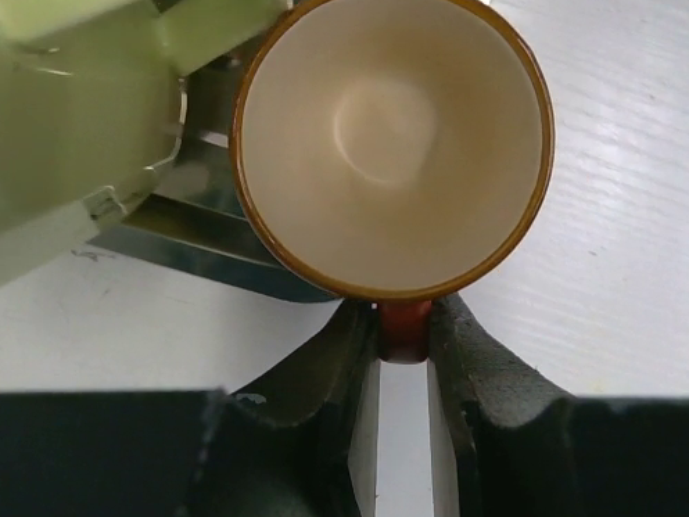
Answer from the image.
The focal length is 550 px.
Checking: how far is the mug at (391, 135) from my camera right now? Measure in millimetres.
Around 125 mm.
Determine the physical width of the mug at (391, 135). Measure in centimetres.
Around 6.5 cm.
